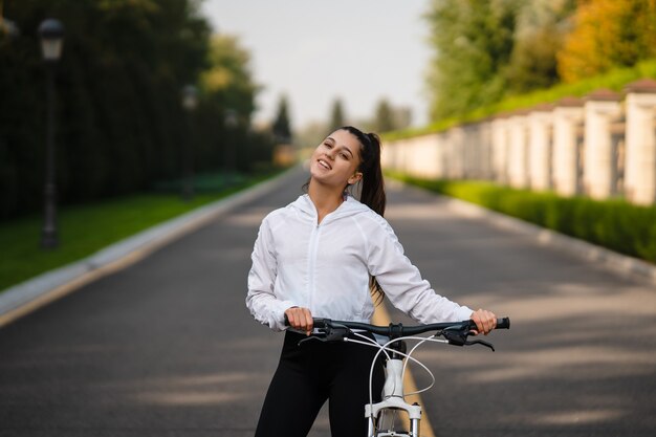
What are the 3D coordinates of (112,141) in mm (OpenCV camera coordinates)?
(-8197, -2912, 37531)

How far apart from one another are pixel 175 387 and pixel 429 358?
7.40 ft

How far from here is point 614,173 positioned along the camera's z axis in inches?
1155

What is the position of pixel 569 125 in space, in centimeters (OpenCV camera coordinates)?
(692, -267, 2827)

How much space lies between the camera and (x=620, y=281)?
1375 cm

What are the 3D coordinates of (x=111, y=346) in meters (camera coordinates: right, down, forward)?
(-1.94, 1.14, 8.82)

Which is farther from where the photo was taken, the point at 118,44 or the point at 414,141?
the point at 414,141

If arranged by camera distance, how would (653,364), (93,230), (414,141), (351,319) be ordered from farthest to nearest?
(414,141) > (93,230) > (653,364) > (351,319)

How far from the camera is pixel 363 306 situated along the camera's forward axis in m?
3.62

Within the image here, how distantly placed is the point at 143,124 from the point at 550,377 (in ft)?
124

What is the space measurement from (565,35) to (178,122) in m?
24.1

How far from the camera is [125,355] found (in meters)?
8.38

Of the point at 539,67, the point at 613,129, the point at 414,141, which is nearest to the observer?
the point at 613,129

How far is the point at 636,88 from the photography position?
20.3 m

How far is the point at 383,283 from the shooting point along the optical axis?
3656mm

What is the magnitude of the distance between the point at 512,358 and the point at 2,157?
58.5 ft

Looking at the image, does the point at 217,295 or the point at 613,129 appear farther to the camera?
the point at 613,129

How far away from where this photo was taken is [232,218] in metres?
27.9

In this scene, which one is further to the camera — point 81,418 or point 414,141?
point 414,141

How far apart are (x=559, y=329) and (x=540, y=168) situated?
75.8ft

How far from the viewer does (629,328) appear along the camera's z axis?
9.77 meters

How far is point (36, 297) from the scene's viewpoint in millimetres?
11789

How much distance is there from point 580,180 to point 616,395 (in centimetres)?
2883
